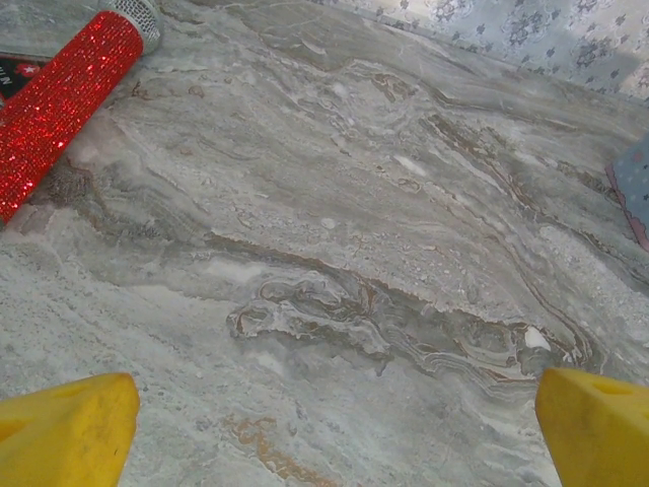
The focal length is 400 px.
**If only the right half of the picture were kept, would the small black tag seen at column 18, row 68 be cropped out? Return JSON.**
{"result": "yes"}

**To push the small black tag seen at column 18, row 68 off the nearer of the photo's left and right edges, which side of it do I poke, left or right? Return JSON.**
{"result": "right"}

